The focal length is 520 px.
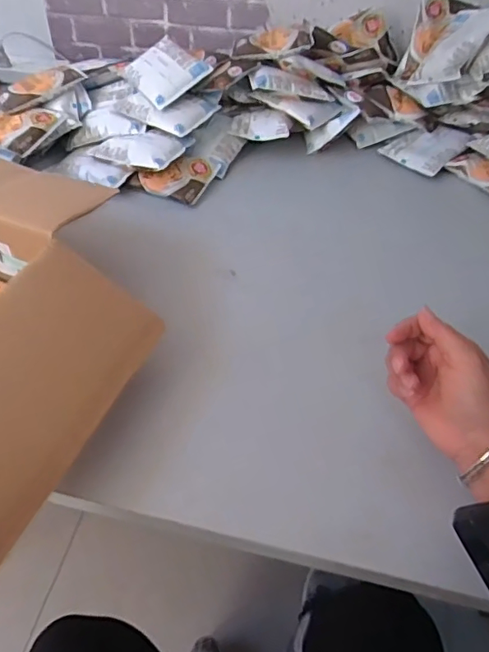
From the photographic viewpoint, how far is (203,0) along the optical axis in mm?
872

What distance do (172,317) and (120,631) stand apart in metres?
0.425

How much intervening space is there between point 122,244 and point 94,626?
482 millimetres

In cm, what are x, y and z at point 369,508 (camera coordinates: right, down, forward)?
(10.9, 15.9, 47.2)

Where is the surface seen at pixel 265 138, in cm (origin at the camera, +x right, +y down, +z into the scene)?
(3.1, -28.7, 78.9)

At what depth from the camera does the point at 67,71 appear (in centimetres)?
77.2

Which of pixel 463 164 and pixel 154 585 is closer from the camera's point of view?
pixel 463 164

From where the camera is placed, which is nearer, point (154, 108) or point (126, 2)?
point (154, 108)

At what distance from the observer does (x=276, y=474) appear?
0.526 m

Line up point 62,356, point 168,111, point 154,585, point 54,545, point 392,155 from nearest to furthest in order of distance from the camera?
point 62,356, point 168,111, point 392,155, point 154,585, point 54,545

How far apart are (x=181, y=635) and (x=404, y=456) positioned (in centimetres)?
78.7

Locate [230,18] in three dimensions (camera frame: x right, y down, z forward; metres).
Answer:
(-0.024, -0.537, 0.890)

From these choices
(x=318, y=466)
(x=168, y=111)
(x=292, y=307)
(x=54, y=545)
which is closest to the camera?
(x=318, y=466)

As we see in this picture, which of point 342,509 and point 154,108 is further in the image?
point 154,108

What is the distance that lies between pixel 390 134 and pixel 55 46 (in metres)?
0.654

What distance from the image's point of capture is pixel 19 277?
0.453 meters

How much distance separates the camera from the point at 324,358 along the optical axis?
53.7 centimetres

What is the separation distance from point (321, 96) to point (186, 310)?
0.431 metres

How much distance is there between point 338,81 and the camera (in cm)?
81.0

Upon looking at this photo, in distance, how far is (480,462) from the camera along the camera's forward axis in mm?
404

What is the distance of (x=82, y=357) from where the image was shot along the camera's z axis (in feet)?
1.522

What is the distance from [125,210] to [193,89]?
0.222 meters

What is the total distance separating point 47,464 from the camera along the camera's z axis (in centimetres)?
38.9
